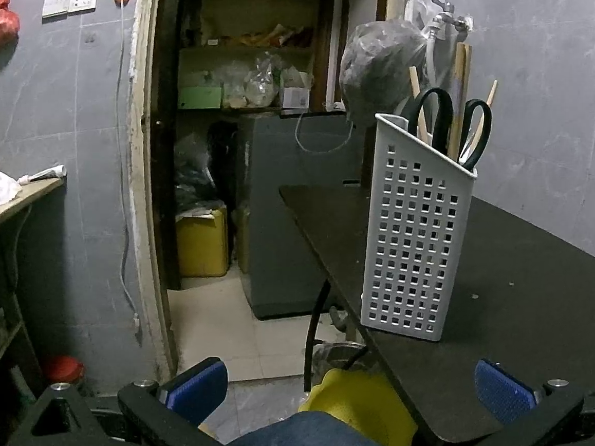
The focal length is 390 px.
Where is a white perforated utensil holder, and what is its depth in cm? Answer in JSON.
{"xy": [415, 226], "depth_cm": 30.1}
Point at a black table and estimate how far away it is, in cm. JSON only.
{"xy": [542, 303], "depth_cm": 42.6}
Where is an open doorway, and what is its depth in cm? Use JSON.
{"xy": [254, 118], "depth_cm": 137.4}
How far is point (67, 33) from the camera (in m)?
0.700
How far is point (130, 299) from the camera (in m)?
1.086
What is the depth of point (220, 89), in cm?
194.6
